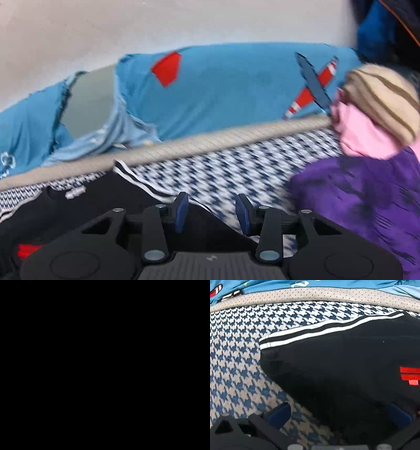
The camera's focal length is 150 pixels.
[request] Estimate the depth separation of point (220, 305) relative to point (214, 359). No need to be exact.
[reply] Approx. 98mm
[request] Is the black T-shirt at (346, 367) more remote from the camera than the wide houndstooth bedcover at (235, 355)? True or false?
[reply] False
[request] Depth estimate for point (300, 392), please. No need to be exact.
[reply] Approx. 181mm
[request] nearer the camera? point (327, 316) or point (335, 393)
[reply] Point (335, 393)
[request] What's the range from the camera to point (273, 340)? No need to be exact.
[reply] Approx. 231mm
